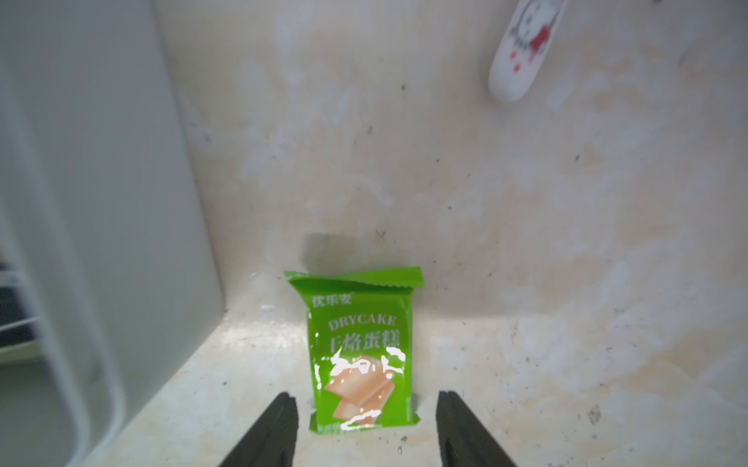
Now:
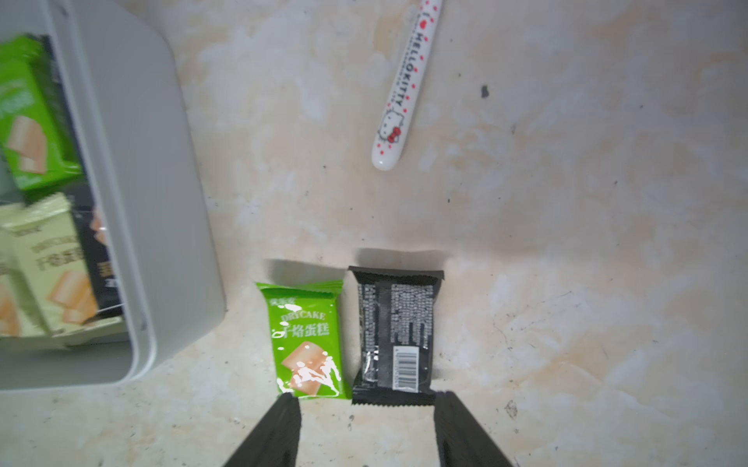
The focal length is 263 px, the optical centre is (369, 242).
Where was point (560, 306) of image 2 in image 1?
[676, 299]
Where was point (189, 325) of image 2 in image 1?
[175, 346]
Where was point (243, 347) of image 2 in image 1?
[251, 361]
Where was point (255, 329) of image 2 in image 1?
[273, 336]
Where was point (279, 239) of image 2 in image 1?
[319, 203]
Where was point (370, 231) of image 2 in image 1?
[461, 197]
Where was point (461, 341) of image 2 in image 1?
[555, 342]
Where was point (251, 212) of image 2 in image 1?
[272, 156]
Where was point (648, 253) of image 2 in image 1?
out of view
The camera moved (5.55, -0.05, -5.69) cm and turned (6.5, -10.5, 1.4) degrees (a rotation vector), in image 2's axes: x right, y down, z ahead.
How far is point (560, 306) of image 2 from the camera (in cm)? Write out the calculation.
Same point in image 1: (676, 299)
Lens distortion: small
Without the rotation = (676, 299) rotated by (-6.5, 10.5, -1.4) degrees = (842, 343)
Shift in x = 842 − 560 = 282 px
Pixels from centre = 842 − 369 = 473 px
Depth = (focal length × move right − pixels from centre × move ahead) ÷ shift = (263 × 5.55 − 473 × (-5.69)) ÷ 282 = (1459.65 − (-2691.37)) ÷ 282 = 4151.02 ÷ 282 = 14.7 cm
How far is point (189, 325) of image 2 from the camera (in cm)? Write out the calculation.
Same point in image 1: (175, 346)
Lens distortion: small
Without the rotation = (175, 346) rotated by (-6.5, 10.5, -1.4) degrees = (236, 373)
Shift in y = 373 − 325 = 48 px
Pixels from centre = 373 − 242 = 131 px
Depth = (focal length × move down − pixels from centre × move ahead) ÷ shift = (263 × (-0.05) − 131 × (-5.69)) ÷ 48 = (-13.15 − (-745.39)) ÷ 48 = 732.24 ÷ 48 = 15.3 cm
